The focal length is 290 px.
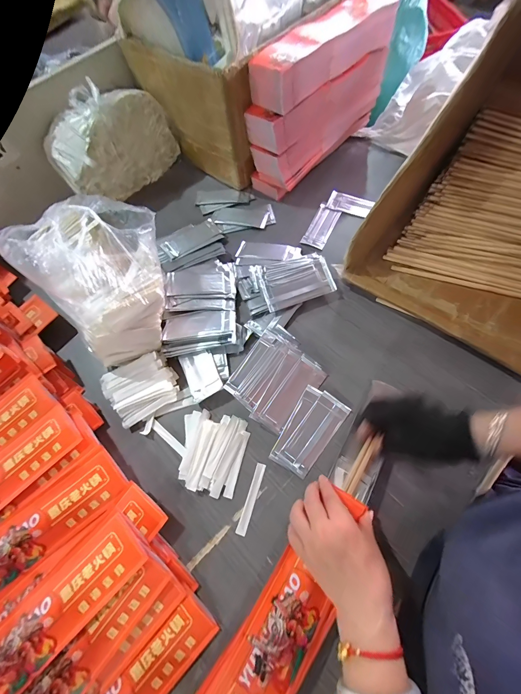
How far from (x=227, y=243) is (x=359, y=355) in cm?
34.5

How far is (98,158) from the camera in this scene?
0.594 meters

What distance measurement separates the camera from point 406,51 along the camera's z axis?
2.643 ft

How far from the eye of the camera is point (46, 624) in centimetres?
33.0

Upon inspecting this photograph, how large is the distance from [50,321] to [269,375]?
398 mm

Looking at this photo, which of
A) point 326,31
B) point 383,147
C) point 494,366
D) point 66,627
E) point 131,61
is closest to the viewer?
point 66,627

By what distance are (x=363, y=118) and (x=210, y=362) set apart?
0.676m

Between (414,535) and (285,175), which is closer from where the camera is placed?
(414,535)

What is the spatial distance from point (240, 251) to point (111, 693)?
649 millimetres

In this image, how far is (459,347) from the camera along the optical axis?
0.464m

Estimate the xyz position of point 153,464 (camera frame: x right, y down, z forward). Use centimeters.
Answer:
(-15.8, 17.5, 43.0)

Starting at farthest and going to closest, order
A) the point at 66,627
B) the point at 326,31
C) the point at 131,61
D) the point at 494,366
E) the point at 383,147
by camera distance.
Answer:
the point at 383,147, the point at 131,61, the point at 326,31, the point at 494,366, the point at 66,627

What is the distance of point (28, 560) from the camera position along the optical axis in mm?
376

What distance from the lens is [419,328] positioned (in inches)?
18.96

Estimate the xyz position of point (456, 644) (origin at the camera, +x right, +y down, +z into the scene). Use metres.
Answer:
(0.141, 0.214, 0.209)

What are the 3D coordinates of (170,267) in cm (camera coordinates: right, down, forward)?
(-17.1, -15.0, 54.9)

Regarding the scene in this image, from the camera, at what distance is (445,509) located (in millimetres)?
368

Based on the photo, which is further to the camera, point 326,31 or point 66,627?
point 326,31

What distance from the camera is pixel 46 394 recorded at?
430 millimetres

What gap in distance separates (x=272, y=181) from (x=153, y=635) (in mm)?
754

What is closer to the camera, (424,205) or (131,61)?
(424,205)

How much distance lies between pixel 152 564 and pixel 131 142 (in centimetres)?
76.9

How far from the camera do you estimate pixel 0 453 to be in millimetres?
405
